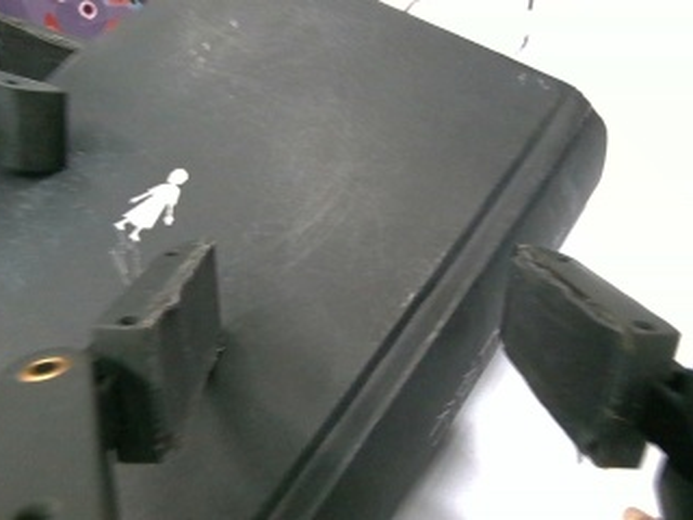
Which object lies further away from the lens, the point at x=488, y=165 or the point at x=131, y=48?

the point at x=131, y=48

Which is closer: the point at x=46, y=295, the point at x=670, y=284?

the point at x=46, y=295

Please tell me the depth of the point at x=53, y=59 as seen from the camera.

about 14.9 centimeters

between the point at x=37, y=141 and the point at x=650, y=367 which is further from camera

the point at x=37, y=141

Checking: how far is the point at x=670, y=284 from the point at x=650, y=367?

about 9.1 centimeters

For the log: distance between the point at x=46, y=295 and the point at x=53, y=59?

about 8.4 centimeters

